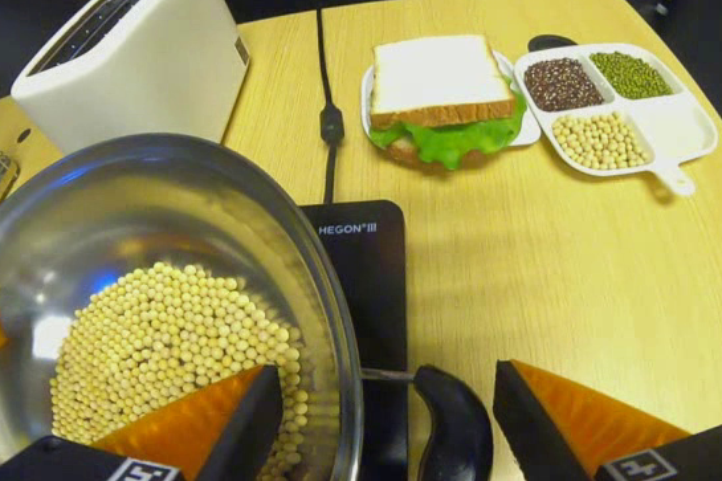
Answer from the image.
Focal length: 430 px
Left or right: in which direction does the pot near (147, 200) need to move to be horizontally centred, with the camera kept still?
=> Right
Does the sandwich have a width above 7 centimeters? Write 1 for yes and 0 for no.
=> 1
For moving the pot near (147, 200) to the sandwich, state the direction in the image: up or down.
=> Up
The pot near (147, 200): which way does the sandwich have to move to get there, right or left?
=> Left
